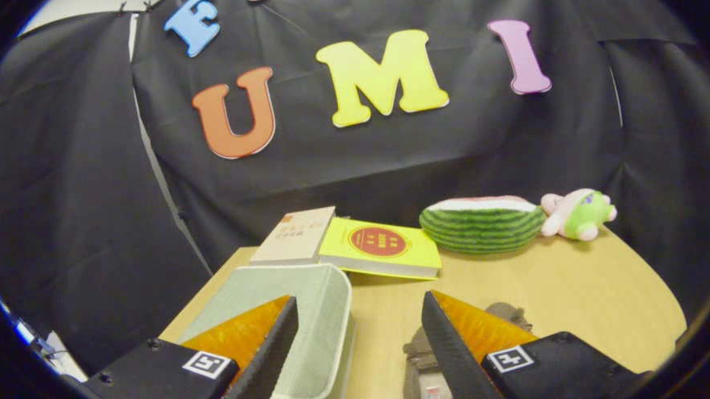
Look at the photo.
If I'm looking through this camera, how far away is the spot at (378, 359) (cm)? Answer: About 33.6 centimeters.
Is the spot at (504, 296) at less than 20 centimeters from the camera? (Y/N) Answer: N.
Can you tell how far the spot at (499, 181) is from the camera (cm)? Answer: About 70.9 centimeters.
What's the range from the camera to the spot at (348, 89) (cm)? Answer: About 70.8 centimeters.
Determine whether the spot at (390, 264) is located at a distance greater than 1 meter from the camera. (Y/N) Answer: N.
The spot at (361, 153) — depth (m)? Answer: About 0.752 meters.
